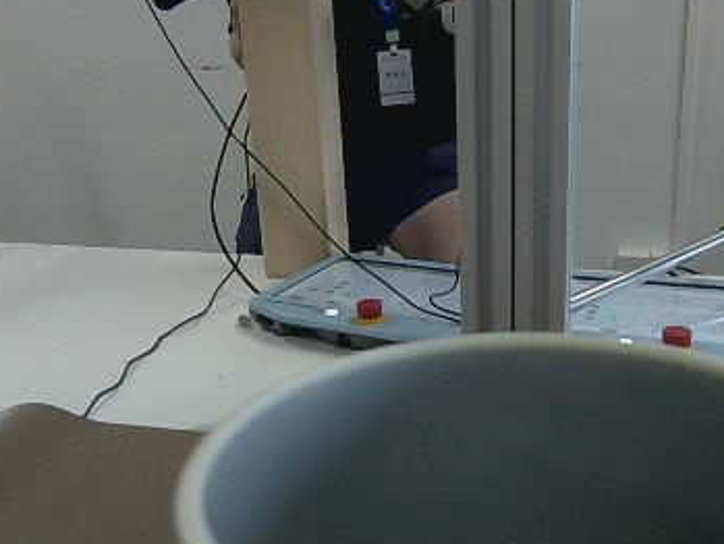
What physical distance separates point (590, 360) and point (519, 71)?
14.69 inches

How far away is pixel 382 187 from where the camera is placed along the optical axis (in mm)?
1530

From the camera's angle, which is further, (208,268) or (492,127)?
(208,268)

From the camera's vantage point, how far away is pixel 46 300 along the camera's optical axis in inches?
49.47

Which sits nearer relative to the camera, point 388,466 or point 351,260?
point 388,466

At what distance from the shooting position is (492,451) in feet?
0.465

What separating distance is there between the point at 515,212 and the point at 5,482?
367mm

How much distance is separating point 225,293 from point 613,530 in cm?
112.1

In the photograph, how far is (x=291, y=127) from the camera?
1.221 metres

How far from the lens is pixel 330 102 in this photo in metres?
1.248

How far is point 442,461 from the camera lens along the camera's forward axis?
0.141m

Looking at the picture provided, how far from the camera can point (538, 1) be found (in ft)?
1.572

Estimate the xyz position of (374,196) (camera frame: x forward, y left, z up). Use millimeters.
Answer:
(1536, -20, 120)

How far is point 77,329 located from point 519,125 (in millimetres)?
789

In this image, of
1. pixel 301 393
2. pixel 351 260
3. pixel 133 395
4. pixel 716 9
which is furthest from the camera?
pixel 716 9

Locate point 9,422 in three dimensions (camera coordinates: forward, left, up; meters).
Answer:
(0.696, 0.251, -0.108)

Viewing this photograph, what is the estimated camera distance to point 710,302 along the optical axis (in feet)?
3.394

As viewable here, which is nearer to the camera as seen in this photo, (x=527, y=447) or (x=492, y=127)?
(x=527, y=447)

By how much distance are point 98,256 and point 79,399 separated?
501 millimetres

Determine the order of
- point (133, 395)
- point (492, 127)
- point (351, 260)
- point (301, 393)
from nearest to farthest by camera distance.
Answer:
point (301, 393) < point (492, 127) < point (133, 395) < point (351, 260)

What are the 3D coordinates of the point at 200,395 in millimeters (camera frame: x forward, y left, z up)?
(963, 161, -123)

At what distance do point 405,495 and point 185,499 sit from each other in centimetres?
4.0

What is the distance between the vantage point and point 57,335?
1.136 m
